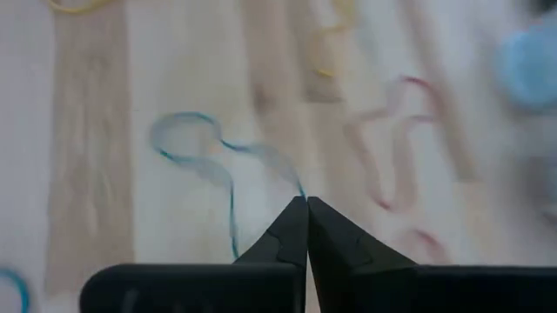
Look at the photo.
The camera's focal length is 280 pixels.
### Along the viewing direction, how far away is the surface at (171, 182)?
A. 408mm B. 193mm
B. 193mm

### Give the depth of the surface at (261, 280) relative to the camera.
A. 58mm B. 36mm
B. 36mm

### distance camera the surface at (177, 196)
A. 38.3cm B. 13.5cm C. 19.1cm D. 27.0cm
C. 19.1cm

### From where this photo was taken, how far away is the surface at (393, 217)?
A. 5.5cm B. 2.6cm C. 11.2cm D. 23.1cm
D. 23.1cm

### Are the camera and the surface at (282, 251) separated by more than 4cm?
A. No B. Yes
B. Yes

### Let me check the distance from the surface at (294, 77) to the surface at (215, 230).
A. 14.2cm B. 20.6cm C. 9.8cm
A. 14.2cm

